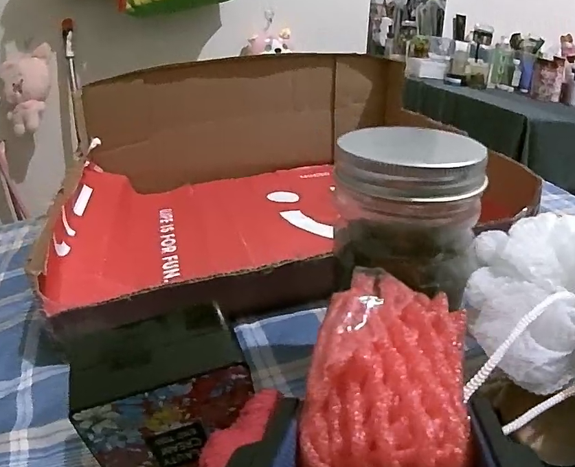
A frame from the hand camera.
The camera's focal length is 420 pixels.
In camera coordinates, the spot at pixel [398, 138] has a depth of 6.1 inches.
As the crow flies, the spot at pixel [207, 349] to the spot at pixel [284, 196] is 11.6 inches.
The depth at the spot at pixel [246, 397] is 5.7 inches.
The direct distance between the spot at pixel [398, 138] and the spot at pixel [279, 119] works out to 13.2 inches.
